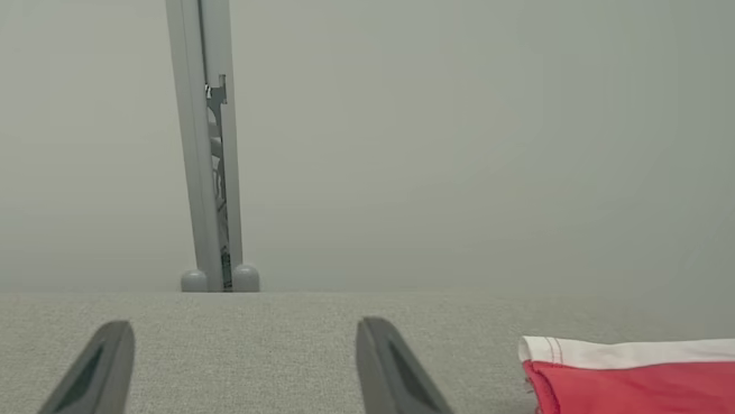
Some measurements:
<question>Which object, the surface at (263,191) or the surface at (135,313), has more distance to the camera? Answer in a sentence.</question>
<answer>For the surface at (263,191) versus the surface at (135,313), the deeper object is the surface at (263,191).</answer>
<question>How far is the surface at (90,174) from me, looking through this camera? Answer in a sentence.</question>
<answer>Relative to the camera, the surface at (90,174) sits at a depth of 0.681 metres.</answer>
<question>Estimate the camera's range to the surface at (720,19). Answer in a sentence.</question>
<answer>The surface at (720,19) has a depth from the camera of 0.722 metres.</answer>
